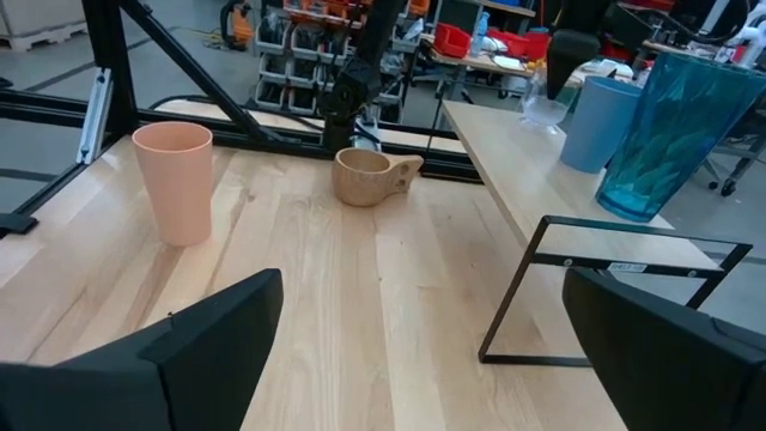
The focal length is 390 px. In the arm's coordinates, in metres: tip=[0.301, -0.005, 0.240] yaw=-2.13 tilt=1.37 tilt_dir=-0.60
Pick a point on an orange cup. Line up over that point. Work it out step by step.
Orange cup: at (176, 180)
Where the gripper would land: below the image
Error right in the image ≈ -0.209 m
Error up in the image ≈ 0.283 m
Image right, in the arm's axes = (cos(yaw), sin(yaw)) = (cos(-2.13), sin(-2.13)) = (-0.531, -0.848)
Image up, in the arm's axes = (-sin(yaw), cos(yaw)) = (0.848, -0.531)
Move = error right × image right + error up × image up = -0.209 × (-0.531, -0.848) + 0.283 × (0.848, -0.531) = (0.351, 0.027) m
New position = tip + move = (0.301, -0.005) + (0.351, 0.027) = (0.652, 0.022) m
Length of the move = √(0.351² + 0.027²) = 0.352 m
Lined up before the move (within 0.02 m)? 0.352 ≥ 0.02, so no
